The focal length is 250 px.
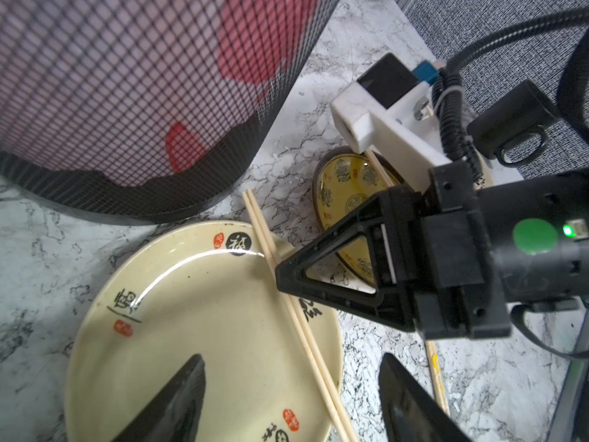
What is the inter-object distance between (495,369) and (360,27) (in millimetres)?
506

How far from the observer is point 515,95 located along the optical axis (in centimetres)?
40.4

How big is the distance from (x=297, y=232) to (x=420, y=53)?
0.521 meters

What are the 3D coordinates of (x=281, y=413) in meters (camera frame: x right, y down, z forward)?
(-0.008, 0.109, 0.148)

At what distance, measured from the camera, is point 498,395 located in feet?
0.789

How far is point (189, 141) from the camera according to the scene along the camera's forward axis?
0.119m

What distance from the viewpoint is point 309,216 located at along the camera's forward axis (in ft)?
0.742

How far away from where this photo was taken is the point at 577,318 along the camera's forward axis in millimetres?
365

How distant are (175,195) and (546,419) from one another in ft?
1.332

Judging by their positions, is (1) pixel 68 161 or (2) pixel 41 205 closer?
(1) pixel 68 161

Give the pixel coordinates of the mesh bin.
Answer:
(98, 115)

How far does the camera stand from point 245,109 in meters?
0.119

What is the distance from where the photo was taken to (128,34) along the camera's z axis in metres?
0.069

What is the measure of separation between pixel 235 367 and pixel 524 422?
0.961 ft

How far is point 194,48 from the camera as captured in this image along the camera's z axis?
3.20 inches

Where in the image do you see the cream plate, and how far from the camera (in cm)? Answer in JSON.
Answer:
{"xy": [155, 344], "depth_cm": 13.5}

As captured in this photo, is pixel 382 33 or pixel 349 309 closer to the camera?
pixel 349 309

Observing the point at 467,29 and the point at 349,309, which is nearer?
the point at 349,309

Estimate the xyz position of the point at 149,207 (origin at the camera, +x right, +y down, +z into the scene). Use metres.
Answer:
(-0.089, -0.007, 0.150)
